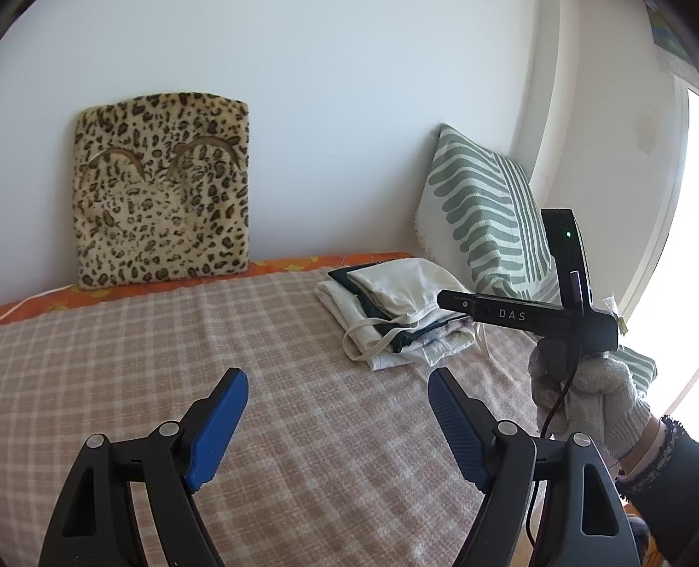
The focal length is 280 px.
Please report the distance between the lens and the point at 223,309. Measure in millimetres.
The range from the camera to the point at 223,309 is 419 mm.
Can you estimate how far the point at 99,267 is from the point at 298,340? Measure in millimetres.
The point at 298,340 and the point at 99,267 sit about 401 mm from each other.
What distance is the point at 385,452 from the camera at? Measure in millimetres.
The camera is separated from the point at 385,452 by 272 mm.
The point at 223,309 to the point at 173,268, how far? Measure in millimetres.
The segment joining the point at 223,309 and the point at 173,268 has a length of 143 mm.
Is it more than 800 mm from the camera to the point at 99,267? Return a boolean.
false
